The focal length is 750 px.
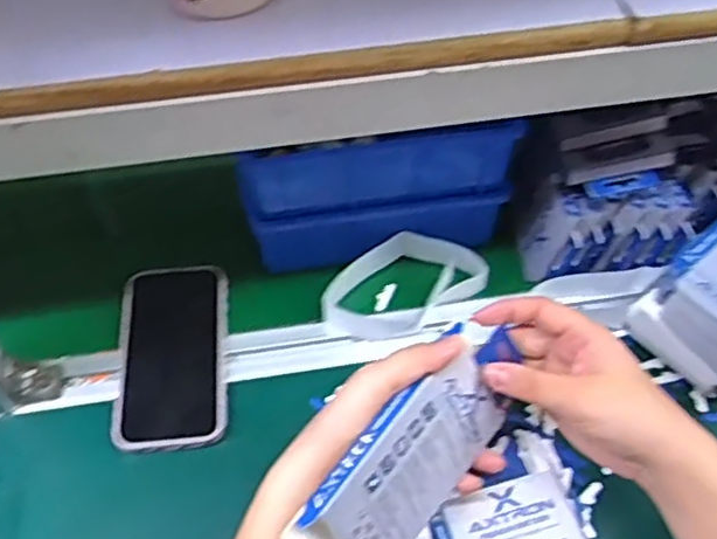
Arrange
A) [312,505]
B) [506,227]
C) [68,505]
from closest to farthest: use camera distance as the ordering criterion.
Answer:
[312,505] → [68,505] → [506,227]

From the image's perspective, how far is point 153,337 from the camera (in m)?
0.55

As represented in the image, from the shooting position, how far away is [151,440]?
0.50 metres

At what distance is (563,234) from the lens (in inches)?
21.36

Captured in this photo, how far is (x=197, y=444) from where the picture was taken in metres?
0.50

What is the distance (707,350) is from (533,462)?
13.6 centimetres

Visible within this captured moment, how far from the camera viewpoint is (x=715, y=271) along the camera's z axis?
492 mm

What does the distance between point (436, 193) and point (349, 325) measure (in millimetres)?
118

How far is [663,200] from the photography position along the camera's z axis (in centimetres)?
53.5

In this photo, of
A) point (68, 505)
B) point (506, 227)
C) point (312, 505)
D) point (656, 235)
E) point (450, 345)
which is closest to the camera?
point (312, 505)

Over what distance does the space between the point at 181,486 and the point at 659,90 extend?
1.304 feet

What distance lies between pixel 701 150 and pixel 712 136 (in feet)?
0.04

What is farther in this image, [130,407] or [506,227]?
[506,227]

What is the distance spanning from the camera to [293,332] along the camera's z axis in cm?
56.6

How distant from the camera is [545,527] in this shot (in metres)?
0.46

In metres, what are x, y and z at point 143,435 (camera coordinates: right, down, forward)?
(-0.146, 0.113, 0.500)

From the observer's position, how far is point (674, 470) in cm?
40.6

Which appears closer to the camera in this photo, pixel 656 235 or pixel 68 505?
pixel 68 505

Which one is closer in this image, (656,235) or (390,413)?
(390,413)

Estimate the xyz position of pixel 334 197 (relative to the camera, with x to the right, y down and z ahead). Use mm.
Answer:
(-17, -52, 555)

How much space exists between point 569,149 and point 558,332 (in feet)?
0.46

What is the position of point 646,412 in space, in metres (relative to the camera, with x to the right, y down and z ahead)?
(0.163, 0.081, 0.417)

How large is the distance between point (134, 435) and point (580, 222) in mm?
344
